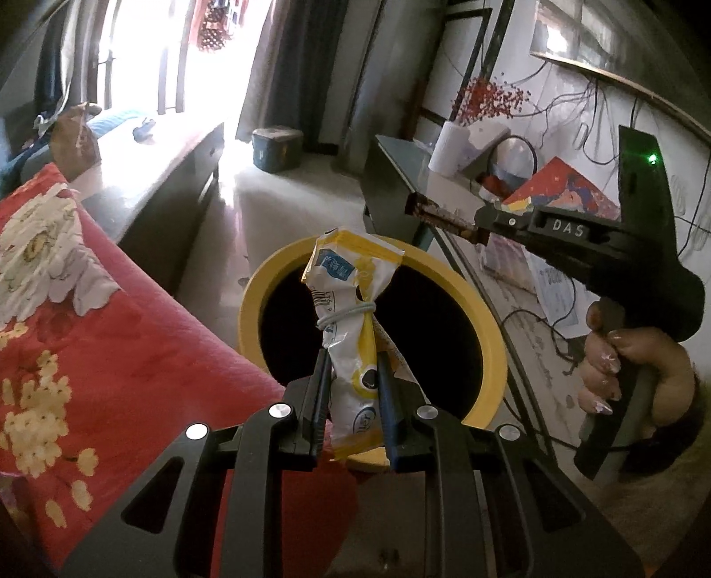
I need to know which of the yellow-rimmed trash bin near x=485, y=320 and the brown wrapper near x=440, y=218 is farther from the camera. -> The yellow-rimmed trash bin
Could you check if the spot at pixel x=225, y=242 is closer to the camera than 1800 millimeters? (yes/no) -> Yes
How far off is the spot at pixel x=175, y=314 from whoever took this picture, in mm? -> 147 millimeters
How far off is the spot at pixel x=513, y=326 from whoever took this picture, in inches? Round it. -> 16 inches
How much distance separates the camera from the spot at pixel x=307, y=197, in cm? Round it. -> 138 centimeters
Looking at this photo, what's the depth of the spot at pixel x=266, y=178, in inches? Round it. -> 58 inches
